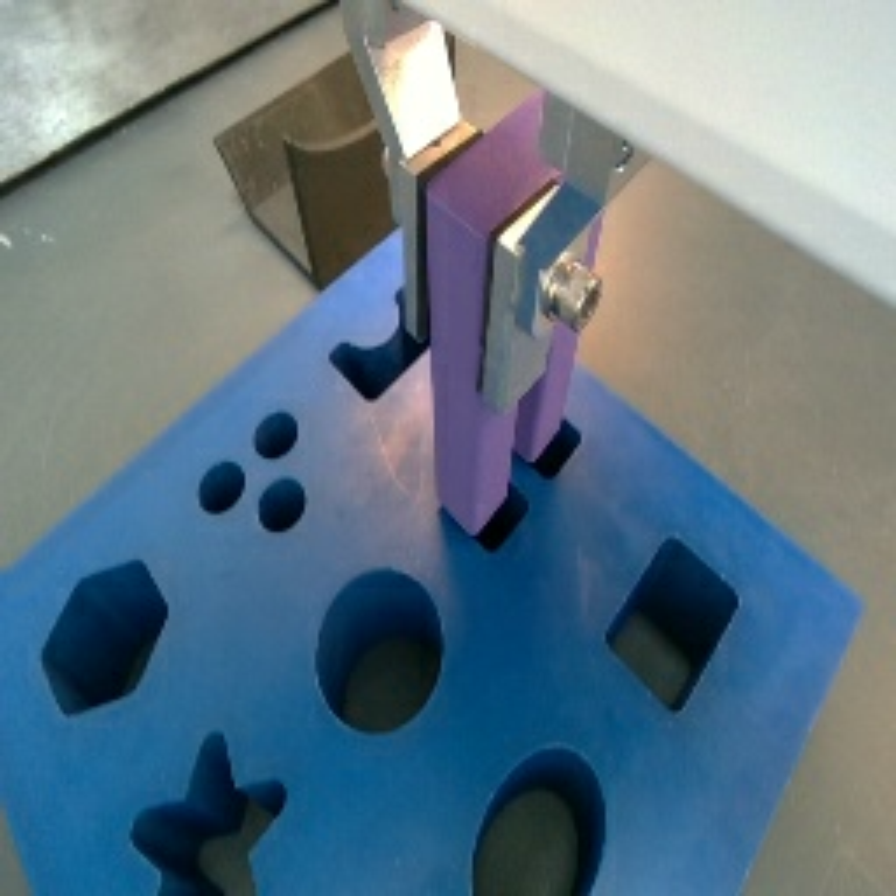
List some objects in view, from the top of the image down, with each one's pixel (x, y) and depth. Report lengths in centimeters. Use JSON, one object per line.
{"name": "brown translucent plastic block", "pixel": [306, 166], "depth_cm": 29.0}
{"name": "blue shape sorter board", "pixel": [274, 603], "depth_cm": 19.3}

